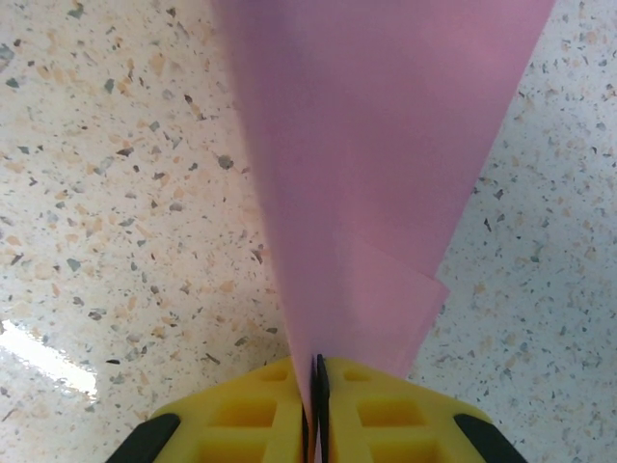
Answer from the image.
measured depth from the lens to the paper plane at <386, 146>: 103 mm
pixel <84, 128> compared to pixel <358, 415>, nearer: pixel <358, 415>
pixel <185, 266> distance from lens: 92 mm
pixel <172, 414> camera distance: 63 mm
